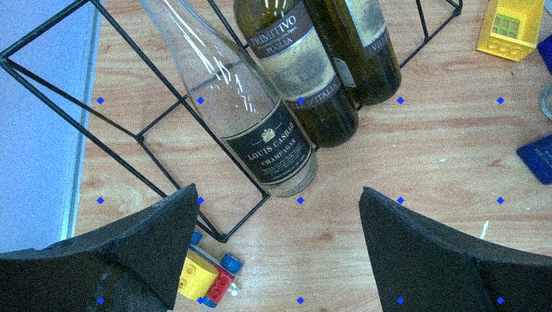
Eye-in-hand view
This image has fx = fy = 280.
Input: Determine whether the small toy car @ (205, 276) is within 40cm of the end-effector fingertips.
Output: yes
